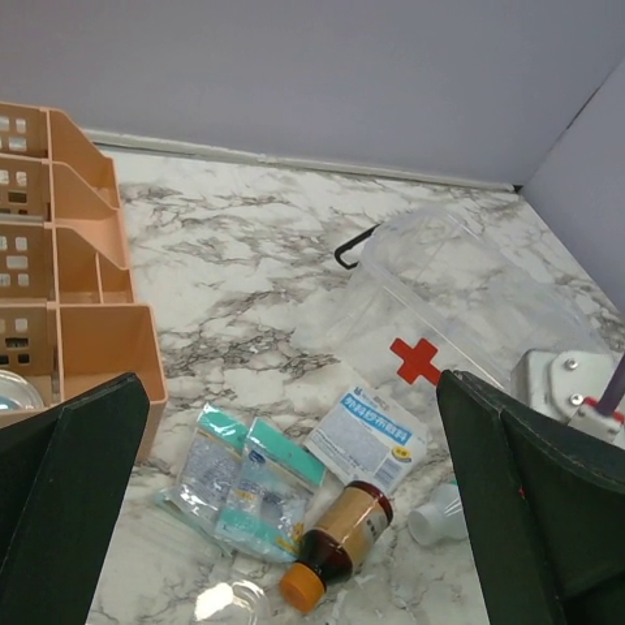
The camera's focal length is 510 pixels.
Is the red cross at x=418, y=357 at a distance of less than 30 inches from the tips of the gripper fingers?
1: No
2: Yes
2
